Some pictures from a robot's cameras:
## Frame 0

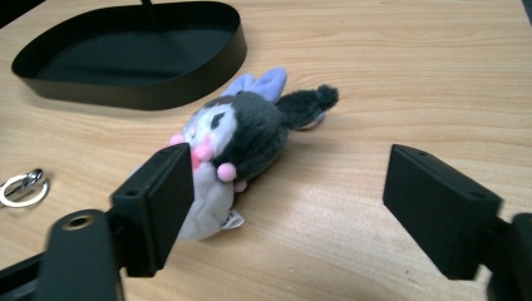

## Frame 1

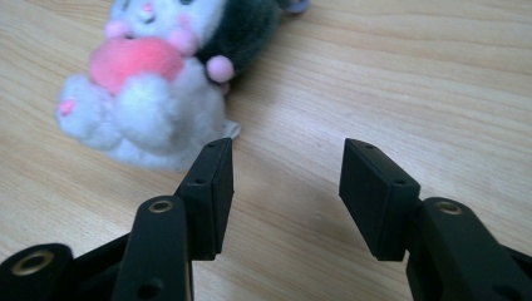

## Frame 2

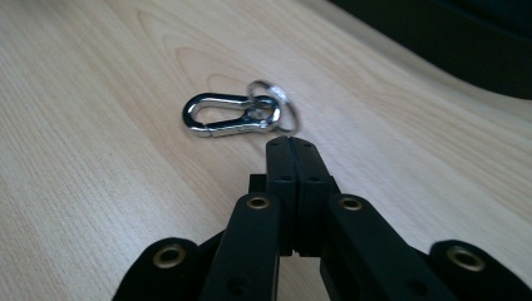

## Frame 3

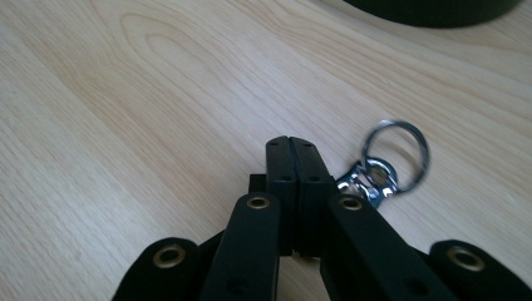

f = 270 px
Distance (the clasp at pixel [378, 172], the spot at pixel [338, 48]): 68mm
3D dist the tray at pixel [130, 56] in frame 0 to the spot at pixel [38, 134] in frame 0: 131mm
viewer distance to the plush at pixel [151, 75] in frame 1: 85mm
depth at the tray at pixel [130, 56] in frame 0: 331mm
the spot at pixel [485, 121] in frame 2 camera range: 131mm
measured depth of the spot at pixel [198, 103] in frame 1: 99mm
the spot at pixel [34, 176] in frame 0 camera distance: 220mm
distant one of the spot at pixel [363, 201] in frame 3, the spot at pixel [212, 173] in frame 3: The spot at pixel [212, 173] in frame 3
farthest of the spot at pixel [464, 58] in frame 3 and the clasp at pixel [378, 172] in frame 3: The spot at pixel [464, 58] in frame 3
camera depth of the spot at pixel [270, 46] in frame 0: 287mm
